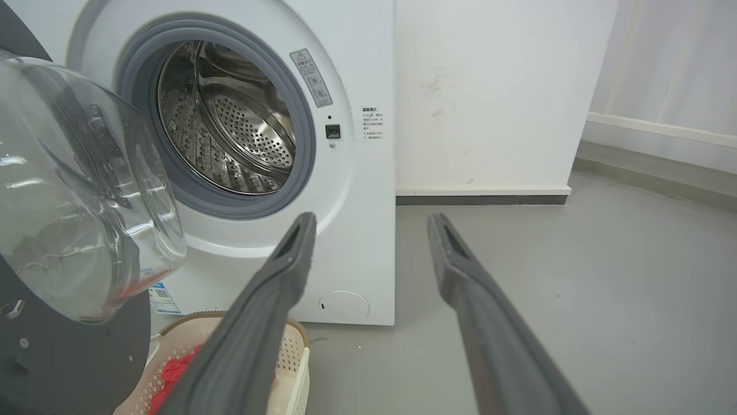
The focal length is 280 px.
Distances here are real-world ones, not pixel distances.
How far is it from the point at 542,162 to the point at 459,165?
0.977 feet

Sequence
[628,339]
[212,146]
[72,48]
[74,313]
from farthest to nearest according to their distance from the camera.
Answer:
[212,146]
[628,339]
[72,48]
[74,313]

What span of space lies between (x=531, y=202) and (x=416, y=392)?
2.818 ft

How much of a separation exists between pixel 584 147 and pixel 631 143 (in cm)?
20.3

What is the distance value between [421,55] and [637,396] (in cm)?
98.9

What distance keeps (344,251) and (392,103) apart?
0.29m

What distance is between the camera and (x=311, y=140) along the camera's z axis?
1.522 ft

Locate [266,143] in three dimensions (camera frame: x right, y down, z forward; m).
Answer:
(-0.301, -0.188, 0.873)

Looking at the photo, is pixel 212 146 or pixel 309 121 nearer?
pixel 309 121

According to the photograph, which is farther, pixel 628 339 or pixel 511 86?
pixel 511 86

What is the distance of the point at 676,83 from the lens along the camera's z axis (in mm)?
1165

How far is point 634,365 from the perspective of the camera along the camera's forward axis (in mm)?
570

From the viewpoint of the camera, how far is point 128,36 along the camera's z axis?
0.41 m

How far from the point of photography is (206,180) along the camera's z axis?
1.991 feet

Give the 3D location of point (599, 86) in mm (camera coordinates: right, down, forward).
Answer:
(1121, -565, 1316)

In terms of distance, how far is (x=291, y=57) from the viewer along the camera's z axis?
405mm

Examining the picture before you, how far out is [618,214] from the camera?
3.383 feet

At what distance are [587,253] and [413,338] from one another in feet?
2.08

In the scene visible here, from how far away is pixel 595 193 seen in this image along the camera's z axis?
3.833 ft

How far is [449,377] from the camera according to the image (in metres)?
0.58

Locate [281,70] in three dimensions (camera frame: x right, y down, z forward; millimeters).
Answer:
(-121, -196, 413)

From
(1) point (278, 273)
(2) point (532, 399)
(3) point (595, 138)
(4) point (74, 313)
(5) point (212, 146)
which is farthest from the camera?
(3) point (595, 138)
